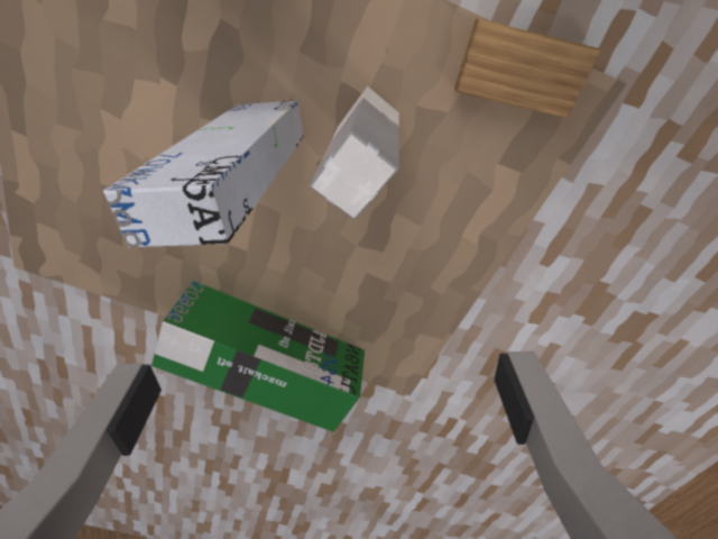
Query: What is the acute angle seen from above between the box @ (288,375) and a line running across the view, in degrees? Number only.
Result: 25
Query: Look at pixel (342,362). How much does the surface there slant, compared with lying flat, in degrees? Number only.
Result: 90
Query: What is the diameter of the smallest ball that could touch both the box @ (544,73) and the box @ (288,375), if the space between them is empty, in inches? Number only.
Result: 7.3
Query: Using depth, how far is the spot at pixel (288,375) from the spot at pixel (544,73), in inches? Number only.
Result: 8.7
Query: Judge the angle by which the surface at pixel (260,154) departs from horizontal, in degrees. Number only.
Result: 90
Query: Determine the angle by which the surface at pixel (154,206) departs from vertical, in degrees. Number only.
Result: 90
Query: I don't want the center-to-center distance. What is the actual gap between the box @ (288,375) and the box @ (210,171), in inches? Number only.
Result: 4.4
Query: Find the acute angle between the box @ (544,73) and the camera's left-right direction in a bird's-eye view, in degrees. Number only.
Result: 11
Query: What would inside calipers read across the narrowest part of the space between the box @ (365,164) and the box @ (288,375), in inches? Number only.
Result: 5.4
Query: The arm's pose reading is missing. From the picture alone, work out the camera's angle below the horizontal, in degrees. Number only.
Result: 56
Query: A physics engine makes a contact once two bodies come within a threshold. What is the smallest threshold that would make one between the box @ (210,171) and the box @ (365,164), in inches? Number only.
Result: 0.8
